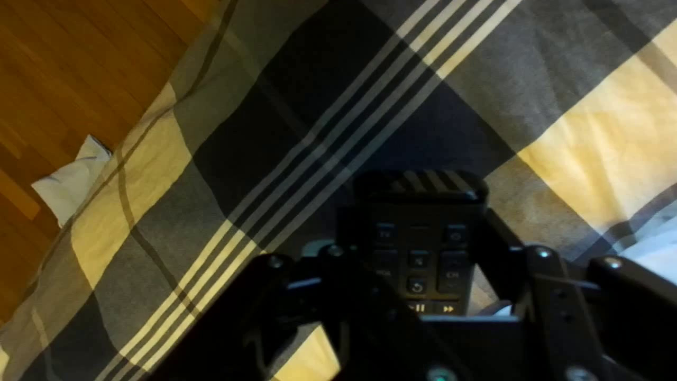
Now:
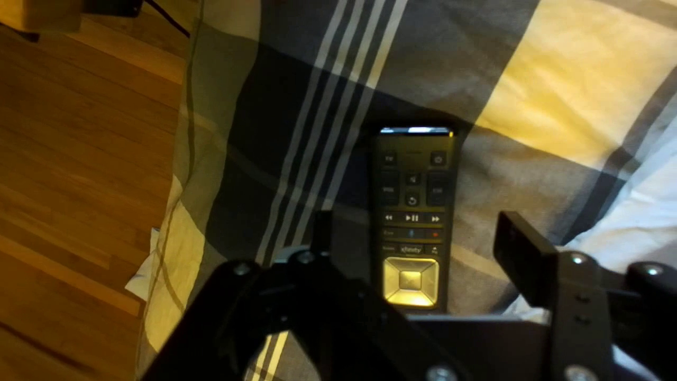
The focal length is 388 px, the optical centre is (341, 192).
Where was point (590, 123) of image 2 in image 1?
[612, 190]
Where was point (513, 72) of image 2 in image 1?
[571, 117]
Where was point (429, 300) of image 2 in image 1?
hidden
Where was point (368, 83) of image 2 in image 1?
[439, 71]
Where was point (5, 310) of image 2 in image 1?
out of view
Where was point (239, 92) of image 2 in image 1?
[298, 26]
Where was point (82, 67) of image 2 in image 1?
out of view
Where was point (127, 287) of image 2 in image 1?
[34, 185]
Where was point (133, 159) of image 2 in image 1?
[97, 55]
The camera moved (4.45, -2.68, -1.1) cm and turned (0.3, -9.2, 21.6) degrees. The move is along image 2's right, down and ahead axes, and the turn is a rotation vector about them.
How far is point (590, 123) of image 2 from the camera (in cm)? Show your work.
Match in image 1: (612, 190)
Lens distortion: small
With the camera's turn undone = (612, 190) rotated by (-0.3, 9.2, -21.6) degrees = (692, 66)
Parallax in x = 692 - 590 = 102 px
Pixels from centre = 692 - 341 = 351 px
Depth = (focal length * move right - pixels from centre * move ahead) / parallax = (388 * 4.45 - 351 * (-1.1)) / 102 = (1726.6 - (-386.1)) / 102 = 2112.7 / 102 = 20.7 cm
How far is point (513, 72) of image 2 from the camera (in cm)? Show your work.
Match in image 1: (571, 117)
Lens distortion: small
With the camera's turn undone = (571, 117) rotated by (-0.3, 9.2, -21.6) degrees = (612, 10)
Parallax in x = 612 - 513 = 99 px
Pixels from centre = 612 - 341 = 271 px
Depth = (focal length * move right - pixels from centre * move ahead) / parallax = (388 * 4.45 - 271 * (-1.1)) / 99 = (1726.6 - (-298.1)) / 99 = 2024.7 / 99 = 20.5 cm
